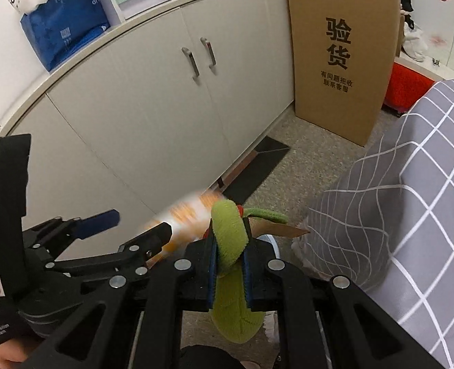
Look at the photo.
1. Which is the more faraway one, the green plush leaf at [228, 231] or point [327, 121]?
[1] point [327, 121] [2] the green plush leaf at [228, 231]
[1] point [327, 121]
2. Which is the more faraway one, point [269, 182] or point [373, 186]?
[1] point [269, 182] [2] point [373, 186]
[1] point [269, 182]
3. Which is the more faraway one, point [185, 32] or point [294, 98]?
[1] point [294, 98] [2] point [185, 32]
[1] point [294, 98]
4. Which is the more faraway one, point [151, 123] or point [142, 206]?
[1] point [151, 123] [2] point [142, 206]
[2] point [142, 206]
5. What is the true 3D distance from point [151, 123] to the green plush leaf at [228, 231]?
[1] 25.1 centimeters [2] 35.9 centimeters [3] 51.4 centimeters
[3] 51.4 centimeters
